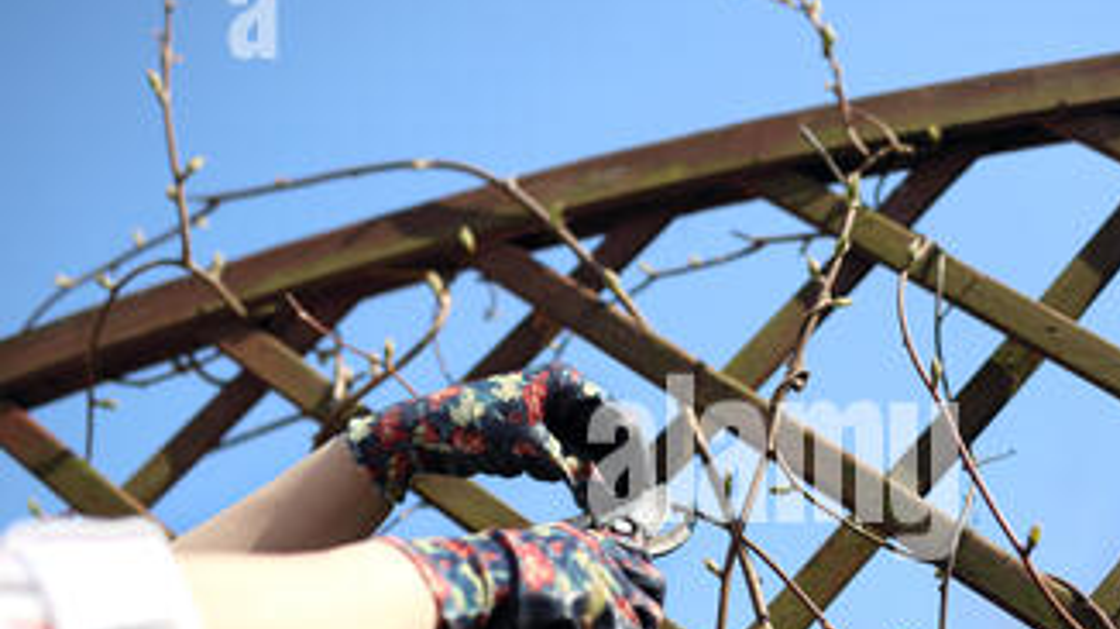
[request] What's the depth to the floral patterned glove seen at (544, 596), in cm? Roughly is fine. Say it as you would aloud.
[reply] one hundred seventeen centimetres
